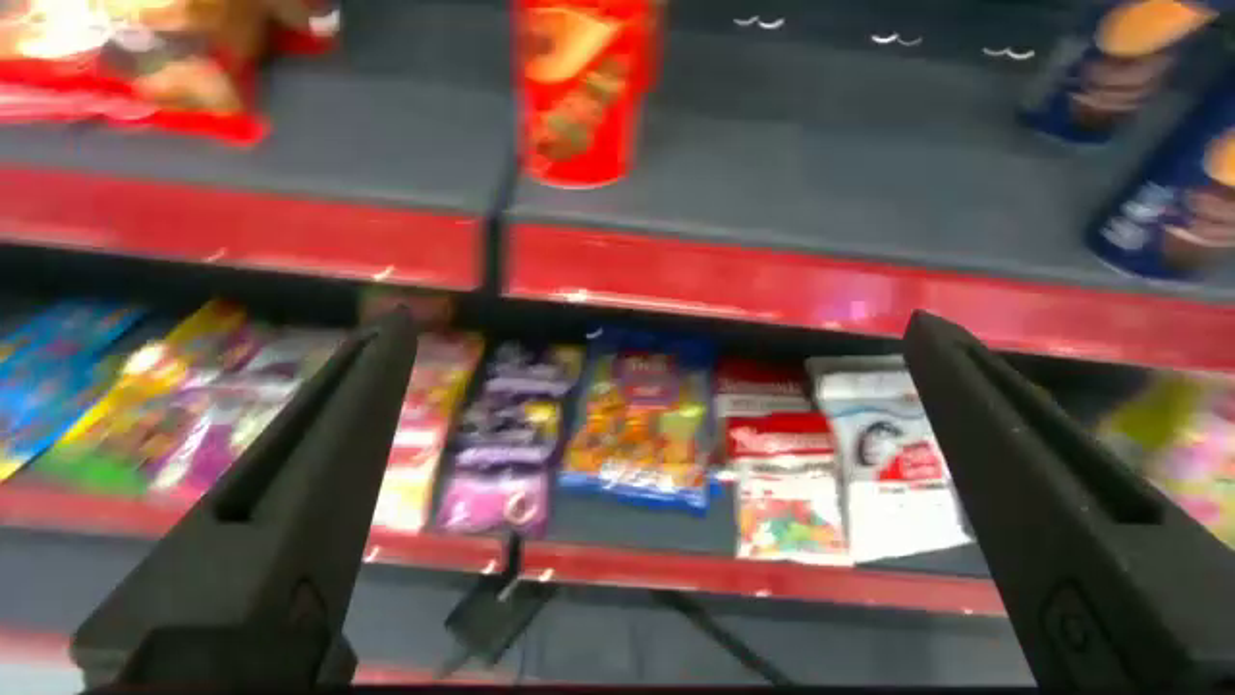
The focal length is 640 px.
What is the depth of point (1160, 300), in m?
0.36
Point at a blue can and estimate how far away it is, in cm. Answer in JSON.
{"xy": [1160, 234], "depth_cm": 35.1}
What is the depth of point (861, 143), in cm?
44.3
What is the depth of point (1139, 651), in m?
0.07
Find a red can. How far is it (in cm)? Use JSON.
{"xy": [585, 39], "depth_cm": 31.0}
